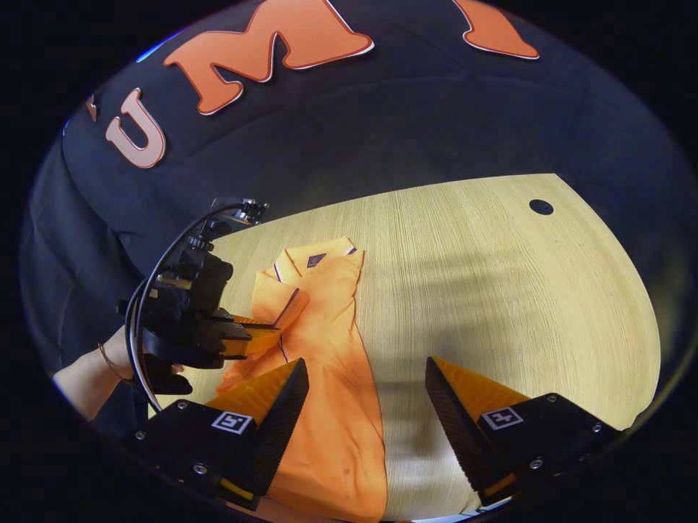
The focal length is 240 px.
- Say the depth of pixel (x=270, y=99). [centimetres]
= 31
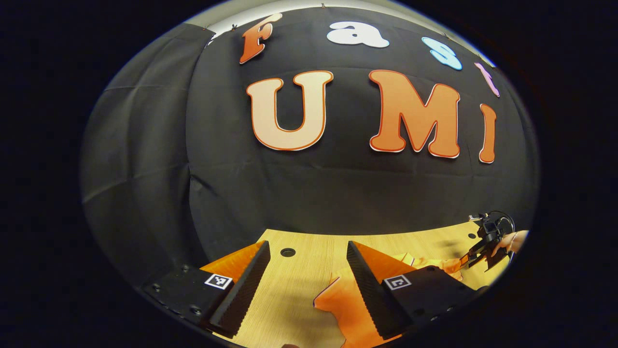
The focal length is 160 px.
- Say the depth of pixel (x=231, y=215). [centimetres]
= 56
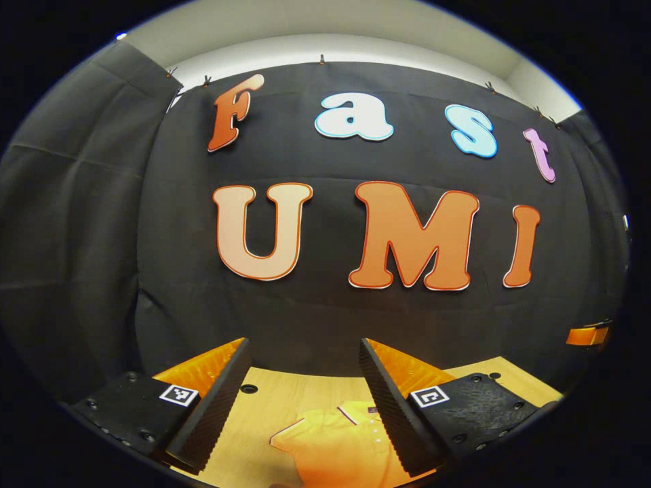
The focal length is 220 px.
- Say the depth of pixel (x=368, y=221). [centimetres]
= 56
